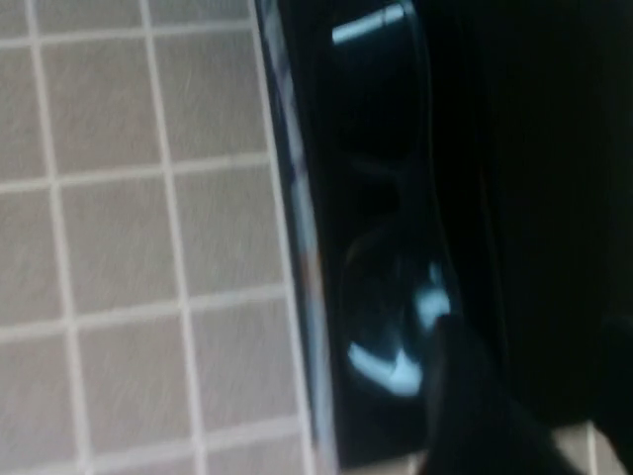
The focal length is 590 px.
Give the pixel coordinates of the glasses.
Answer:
(391, 248)

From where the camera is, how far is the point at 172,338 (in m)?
0.216

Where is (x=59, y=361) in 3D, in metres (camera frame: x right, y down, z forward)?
(-0.086, 0.041, 0.207)

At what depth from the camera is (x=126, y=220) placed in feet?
0.700

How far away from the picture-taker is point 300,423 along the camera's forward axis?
22.3cm

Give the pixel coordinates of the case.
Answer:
(298, 257)

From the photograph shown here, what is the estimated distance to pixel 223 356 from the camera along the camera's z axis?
21.9 centimetres

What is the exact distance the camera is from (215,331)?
8.60 inches

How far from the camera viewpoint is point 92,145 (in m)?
0.212

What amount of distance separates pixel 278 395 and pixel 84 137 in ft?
0.382

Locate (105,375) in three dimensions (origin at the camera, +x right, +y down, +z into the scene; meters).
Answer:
(-0.071, 0.046, 0.211)

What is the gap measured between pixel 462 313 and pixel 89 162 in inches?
5.40

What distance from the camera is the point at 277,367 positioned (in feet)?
0.728

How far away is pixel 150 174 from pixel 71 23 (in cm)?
6.0

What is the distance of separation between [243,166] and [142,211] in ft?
0.131

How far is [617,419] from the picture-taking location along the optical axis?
0.113m
